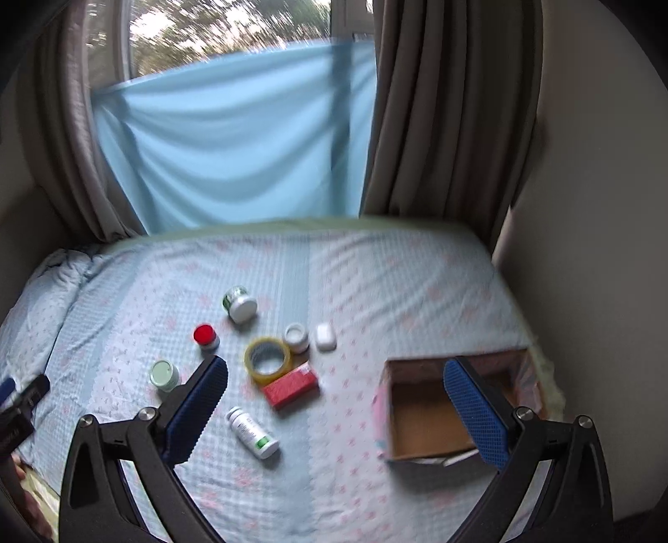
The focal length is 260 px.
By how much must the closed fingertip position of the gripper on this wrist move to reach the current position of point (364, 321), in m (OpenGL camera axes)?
(0.067, -0.046, -0.456)

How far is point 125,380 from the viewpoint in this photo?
17.58 inches

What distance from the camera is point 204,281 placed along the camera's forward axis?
667 millimetres

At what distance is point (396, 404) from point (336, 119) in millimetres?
923

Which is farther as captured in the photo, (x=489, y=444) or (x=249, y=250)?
(x=249, y=250)

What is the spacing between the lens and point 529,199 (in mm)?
668

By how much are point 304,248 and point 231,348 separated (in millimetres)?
360

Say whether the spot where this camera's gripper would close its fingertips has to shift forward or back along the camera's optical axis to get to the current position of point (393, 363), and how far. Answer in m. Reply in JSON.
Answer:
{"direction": "forward", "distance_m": 0.288}

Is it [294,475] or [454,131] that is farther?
[454,131]

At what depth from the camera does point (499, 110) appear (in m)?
0.560

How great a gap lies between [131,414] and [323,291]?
0.581 meters

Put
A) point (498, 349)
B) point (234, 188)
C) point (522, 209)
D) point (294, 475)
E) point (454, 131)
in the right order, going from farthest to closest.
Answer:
point (234, 188)
point (522, 209)
point (454, 131)
point (498, 349)
point (294, 475)

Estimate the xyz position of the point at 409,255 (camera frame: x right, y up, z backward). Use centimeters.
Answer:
(22.1, 8.7, -72.8)

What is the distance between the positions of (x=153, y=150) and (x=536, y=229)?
1.523 meters

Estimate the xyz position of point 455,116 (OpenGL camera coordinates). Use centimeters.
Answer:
(38.3, 53.3, -61.2)

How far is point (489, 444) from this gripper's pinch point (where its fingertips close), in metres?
0.086

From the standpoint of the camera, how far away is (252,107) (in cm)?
73.8

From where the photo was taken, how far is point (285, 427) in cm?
42.7

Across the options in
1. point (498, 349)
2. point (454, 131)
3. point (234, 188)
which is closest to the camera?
point (498, 349)

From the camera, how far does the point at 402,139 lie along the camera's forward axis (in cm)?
69.0

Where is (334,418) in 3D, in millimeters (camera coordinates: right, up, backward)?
(0, -253, -441)

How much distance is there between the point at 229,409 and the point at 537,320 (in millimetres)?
951

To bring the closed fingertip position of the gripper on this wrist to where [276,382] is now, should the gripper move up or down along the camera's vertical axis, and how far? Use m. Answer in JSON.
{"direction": "down", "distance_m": 0.146}

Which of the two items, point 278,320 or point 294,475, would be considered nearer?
point 294,475

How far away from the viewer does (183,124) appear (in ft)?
2.408

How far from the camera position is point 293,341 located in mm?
507

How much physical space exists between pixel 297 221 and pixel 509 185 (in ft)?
2.509
